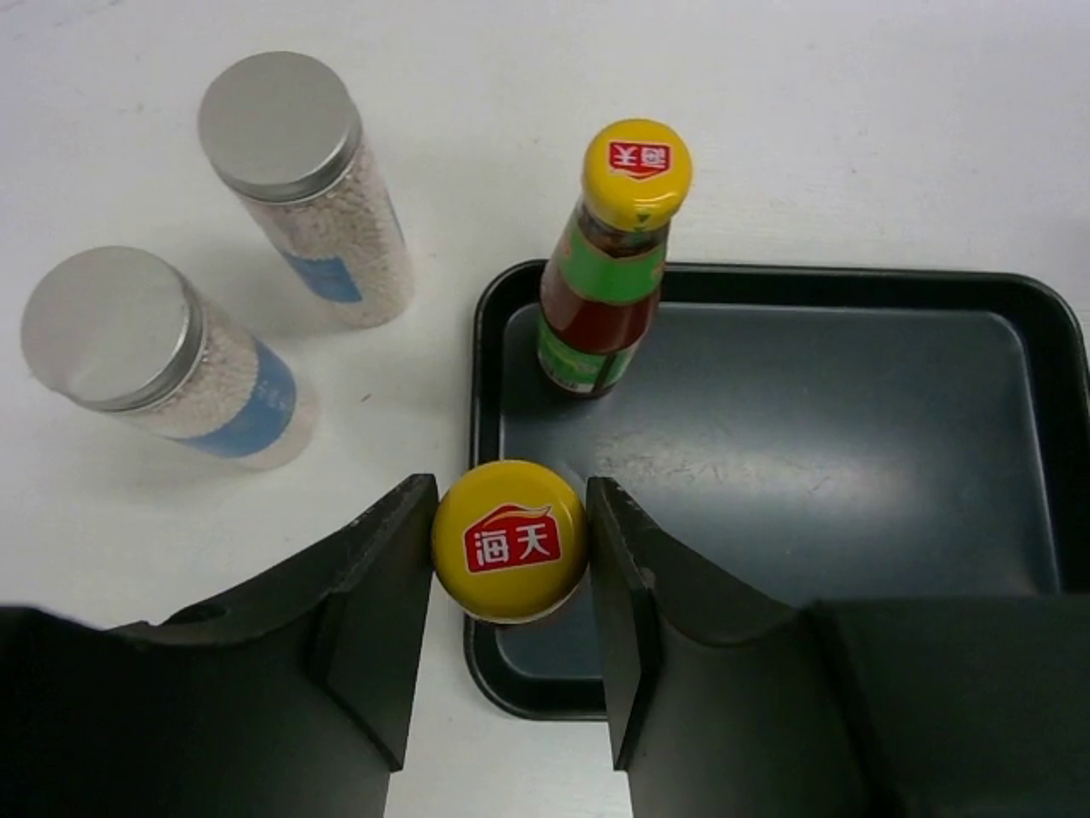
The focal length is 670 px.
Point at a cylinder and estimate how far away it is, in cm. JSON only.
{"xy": [123, 336], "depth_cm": 22.4}
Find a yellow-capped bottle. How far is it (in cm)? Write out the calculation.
Location: (603, 273)
Edges: (559, 243), (661, 270)
Size in the image = sqrt((661 - 559)**2 + (270 - 243)**2) = 106 px
Physical size ~ 3.9 cm
Distance from the camera = focal length * physical size / size in the image = 670 * 3.9 / 106 = 24.7 cm
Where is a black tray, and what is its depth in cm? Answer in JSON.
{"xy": [845, 433], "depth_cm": 37.8}
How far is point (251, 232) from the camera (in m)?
0.395
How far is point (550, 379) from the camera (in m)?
0.368
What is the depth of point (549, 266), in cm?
27.7
